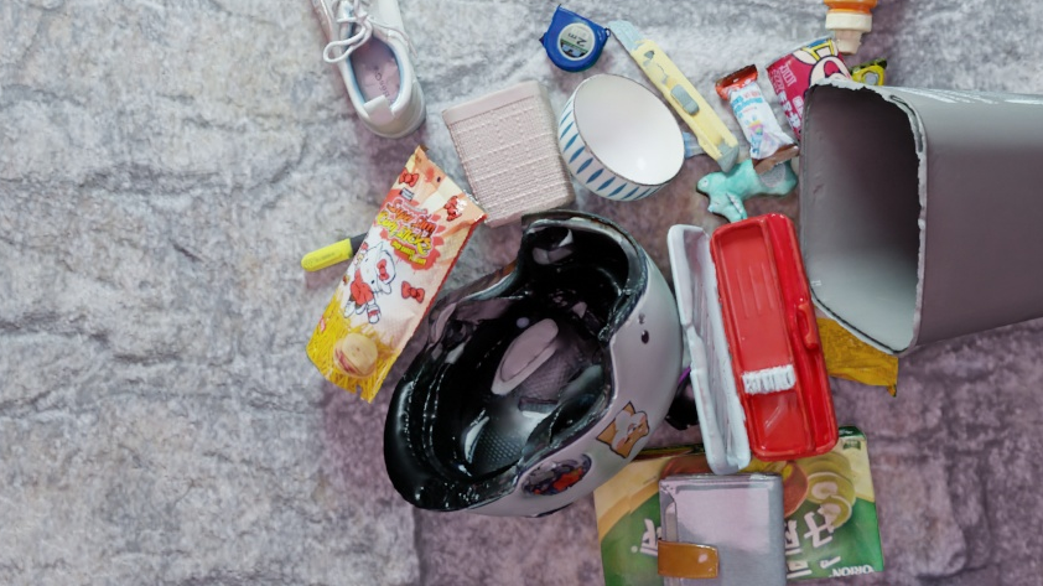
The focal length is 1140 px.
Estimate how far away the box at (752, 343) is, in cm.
92.0
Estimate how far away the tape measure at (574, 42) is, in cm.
105.3
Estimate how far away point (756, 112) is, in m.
1.007
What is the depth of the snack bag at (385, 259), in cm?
100.5
